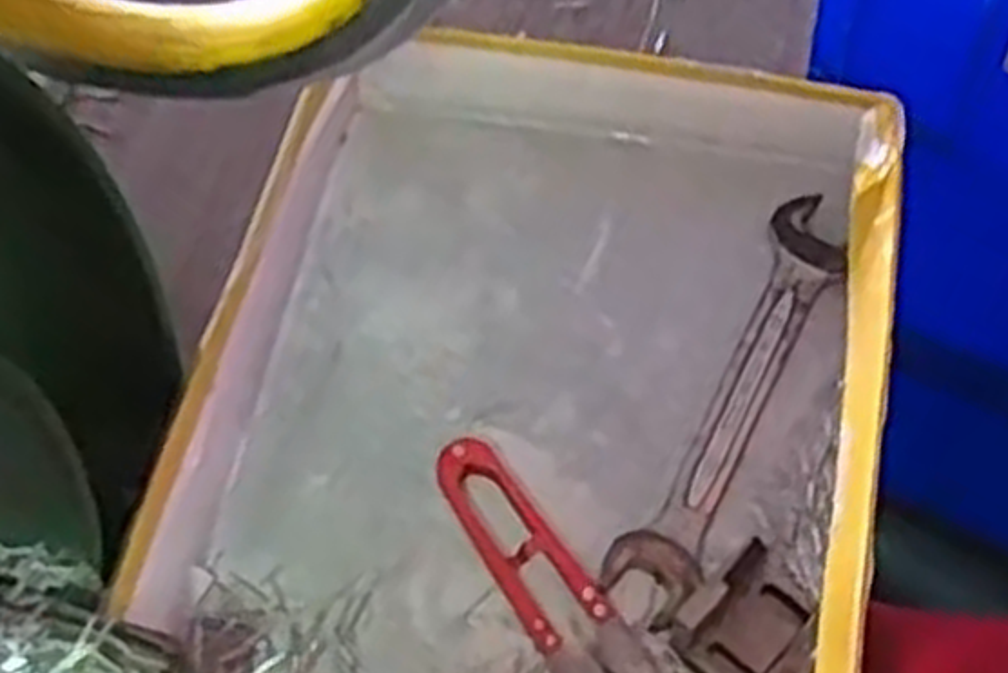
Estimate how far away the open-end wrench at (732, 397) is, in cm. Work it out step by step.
Edges: (807, 194), (612, 590)
Physical size across the line of sight ~ 15.3 cm
Size in pixels = sqrt((807 - 612)**2 + (590 - 194)**2) = 441 px
Focal length ~ 1390 px
Depth = focal length * physical size / size in pixels = 1390 * 15.3 / 441 = 48.2 cm
